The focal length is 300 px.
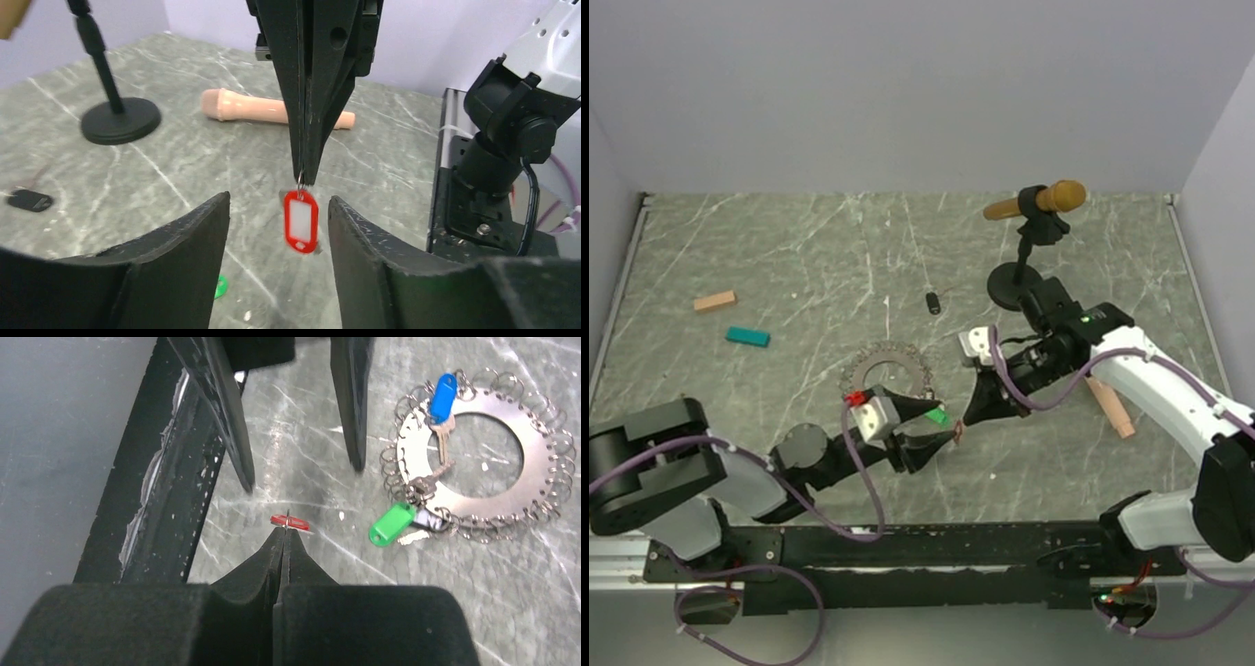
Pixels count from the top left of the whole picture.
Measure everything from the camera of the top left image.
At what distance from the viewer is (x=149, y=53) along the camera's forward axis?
2.124 feet

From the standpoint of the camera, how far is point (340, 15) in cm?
13.2

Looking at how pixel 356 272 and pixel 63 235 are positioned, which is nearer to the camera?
pixel 356 272

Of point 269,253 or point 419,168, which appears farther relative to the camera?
point 419,168

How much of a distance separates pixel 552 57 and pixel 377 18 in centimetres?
20.0

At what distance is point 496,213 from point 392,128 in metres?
0.20

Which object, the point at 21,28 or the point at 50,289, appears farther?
the point at 21,28

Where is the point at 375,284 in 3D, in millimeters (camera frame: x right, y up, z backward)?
(20, -27, -67)

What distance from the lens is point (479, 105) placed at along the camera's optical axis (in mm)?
310

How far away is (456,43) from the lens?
54.6cm

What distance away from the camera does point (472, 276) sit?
38 mm

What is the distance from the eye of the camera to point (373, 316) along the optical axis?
6.9 cm

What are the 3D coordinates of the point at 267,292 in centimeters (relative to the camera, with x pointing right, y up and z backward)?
(-1.9, -11.3, -26.5)

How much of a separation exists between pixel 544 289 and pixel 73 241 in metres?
0.36

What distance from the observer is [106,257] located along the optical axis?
0.07 metres

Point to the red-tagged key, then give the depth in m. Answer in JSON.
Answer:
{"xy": [301, 220], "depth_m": 0.177}

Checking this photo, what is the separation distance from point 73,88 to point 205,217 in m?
0.56

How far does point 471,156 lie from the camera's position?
35.1cm
